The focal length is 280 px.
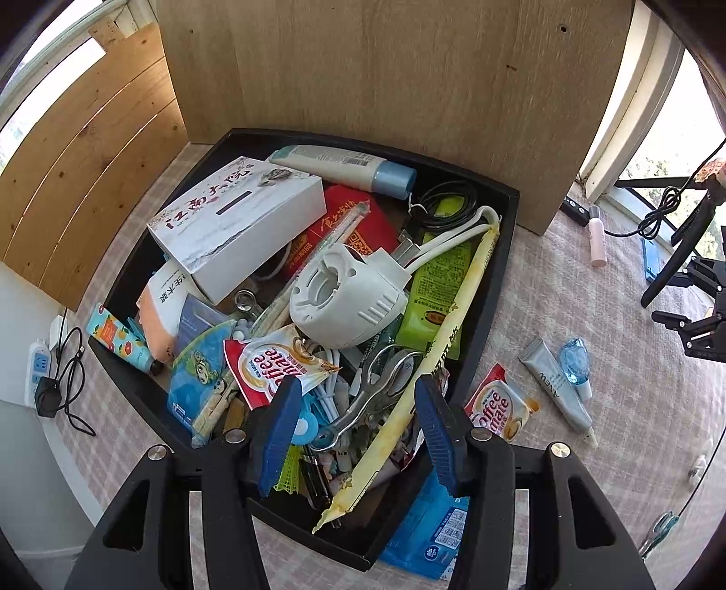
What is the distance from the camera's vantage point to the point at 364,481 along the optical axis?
12.5 centimetres

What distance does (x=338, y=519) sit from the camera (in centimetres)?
15.4

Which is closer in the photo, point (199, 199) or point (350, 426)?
point (350, 426)

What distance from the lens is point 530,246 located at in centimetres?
23.8

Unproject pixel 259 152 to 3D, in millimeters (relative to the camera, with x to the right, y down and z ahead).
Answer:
(-125, -192, 296)

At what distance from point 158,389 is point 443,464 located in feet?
0.865

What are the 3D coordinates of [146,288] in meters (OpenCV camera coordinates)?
(-0.197, -0.015, 0.203)

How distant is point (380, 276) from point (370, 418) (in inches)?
3.24

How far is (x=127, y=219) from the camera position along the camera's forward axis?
31.8 cm

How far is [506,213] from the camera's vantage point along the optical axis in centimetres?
20.2

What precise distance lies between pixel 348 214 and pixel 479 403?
0.172 meters

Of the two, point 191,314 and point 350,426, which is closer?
point 350,426

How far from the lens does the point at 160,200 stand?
319mm

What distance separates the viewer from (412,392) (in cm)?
14.6

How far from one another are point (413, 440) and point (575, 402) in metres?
0.158

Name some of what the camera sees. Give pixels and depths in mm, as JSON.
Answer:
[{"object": "crammed black tray", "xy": [507, 236], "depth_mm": 192}]

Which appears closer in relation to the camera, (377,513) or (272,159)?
(377,513)

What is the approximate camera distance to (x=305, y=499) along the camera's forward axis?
16.9 cm
